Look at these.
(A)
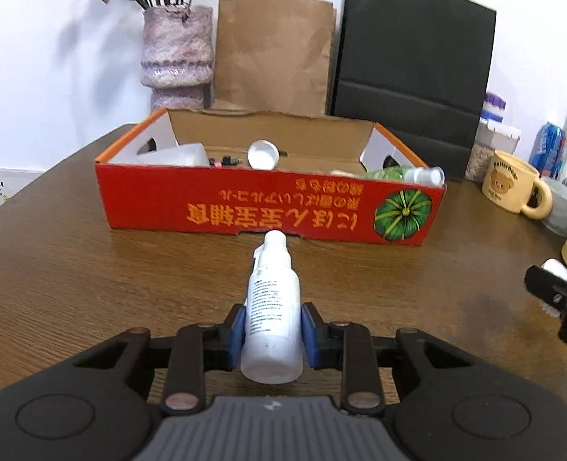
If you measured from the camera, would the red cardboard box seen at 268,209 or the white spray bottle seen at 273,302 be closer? white spray bottle
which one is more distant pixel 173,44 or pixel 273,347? pixel 173,44
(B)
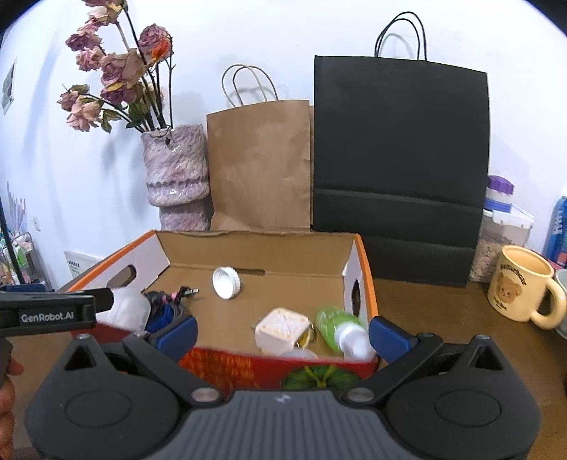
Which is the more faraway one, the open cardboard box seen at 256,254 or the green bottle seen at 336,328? open cardboard box
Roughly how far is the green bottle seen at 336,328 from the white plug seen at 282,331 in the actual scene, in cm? 6.1
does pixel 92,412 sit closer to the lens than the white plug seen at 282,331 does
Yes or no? Yes.
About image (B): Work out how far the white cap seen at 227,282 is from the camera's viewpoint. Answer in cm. 34.2
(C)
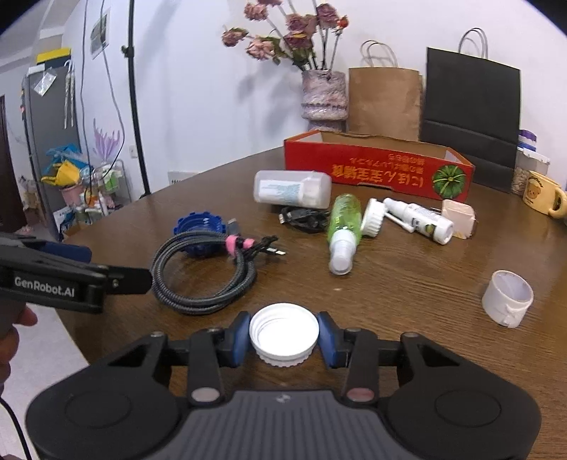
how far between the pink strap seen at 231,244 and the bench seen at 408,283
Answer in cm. 15.8
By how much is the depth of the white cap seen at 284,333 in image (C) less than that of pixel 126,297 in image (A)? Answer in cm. 7.9
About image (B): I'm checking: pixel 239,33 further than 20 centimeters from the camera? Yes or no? Yes.
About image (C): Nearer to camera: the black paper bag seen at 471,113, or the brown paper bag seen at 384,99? black paper bag
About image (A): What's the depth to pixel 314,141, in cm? 46.8
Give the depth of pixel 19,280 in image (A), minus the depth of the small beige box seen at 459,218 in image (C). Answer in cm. -6.0
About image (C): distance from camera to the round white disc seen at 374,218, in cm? 25.2
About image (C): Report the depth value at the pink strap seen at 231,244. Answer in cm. 23.0
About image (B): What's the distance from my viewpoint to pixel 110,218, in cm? 71.9
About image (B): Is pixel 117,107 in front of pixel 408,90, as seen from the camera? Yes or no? No.
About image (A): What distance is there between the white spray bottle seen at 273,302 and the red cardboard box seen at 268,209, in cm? 14.2
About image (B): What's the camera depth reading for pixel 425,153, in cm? 29.6
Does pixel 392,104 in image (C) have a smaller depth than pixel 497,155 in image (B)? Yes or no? No.
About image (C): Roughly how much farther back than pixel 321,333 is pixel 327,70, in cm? 43.9
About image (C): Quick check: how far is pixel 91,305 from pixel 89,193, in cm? 194.6
